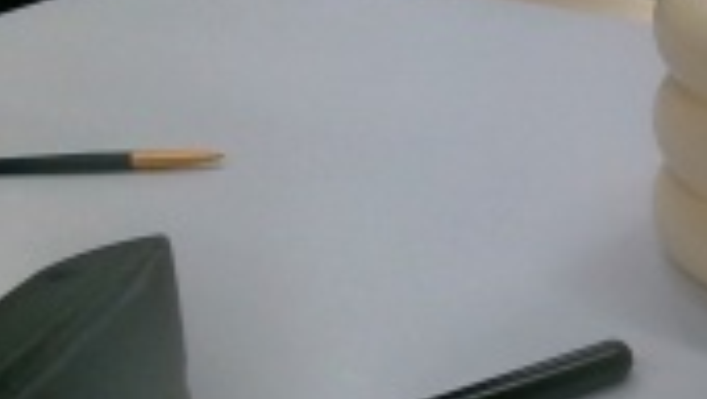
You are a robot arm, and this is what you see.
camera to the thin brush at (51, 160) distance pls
434mm
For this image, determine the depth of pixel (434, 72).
477mm
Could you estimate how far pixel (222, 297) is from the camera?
325mm
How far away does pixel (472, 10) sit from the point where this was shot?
558mm
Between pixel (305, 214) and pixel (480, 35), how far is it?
201mm
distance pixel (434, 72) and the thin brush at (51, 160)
185mm
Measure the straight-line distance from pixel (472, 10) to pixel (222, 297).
301mm
